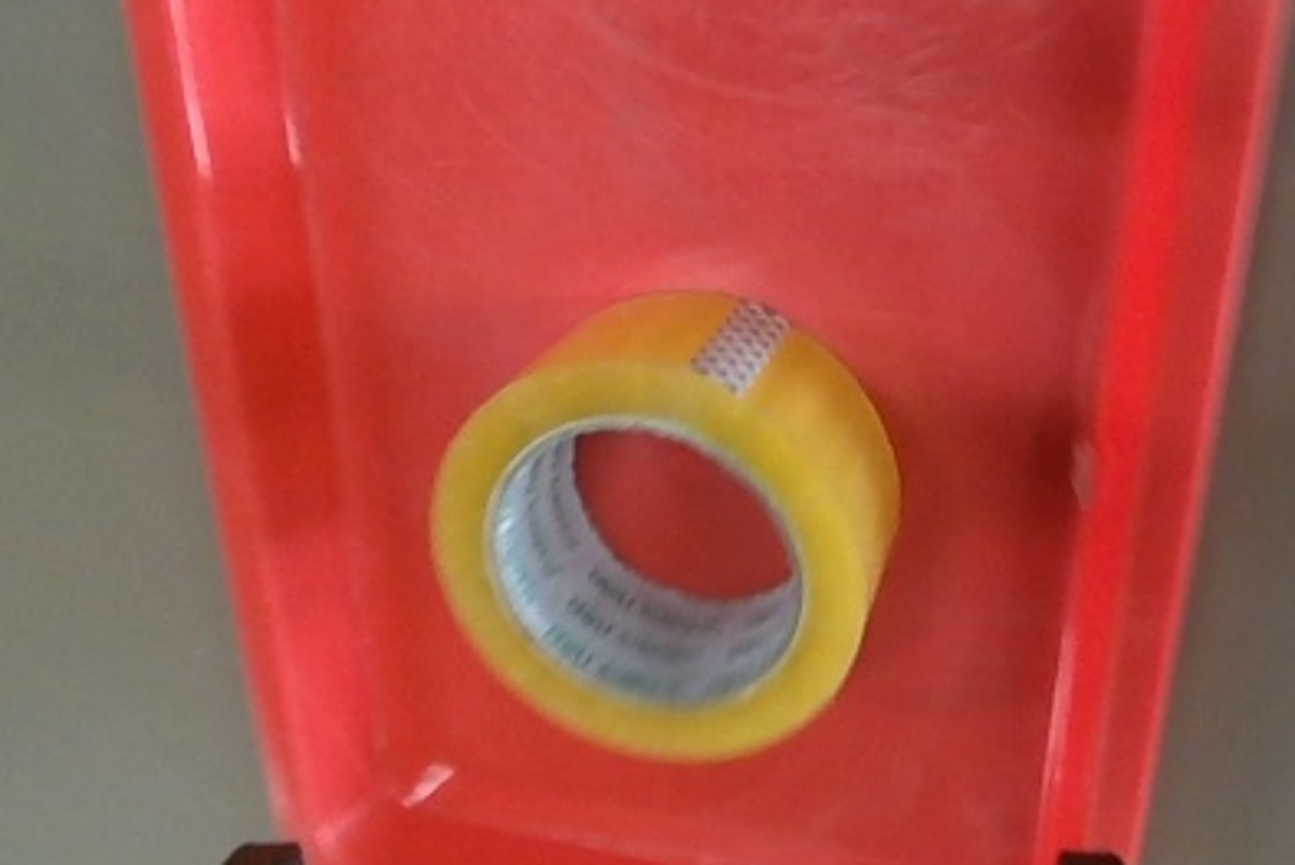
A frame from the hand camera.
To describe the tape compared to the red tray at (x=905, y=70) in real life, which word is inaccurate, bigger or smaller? bigger
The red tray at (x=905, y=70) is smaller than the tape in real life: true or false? false
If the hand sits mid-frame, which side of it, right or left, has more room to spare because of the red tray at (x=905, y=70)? left
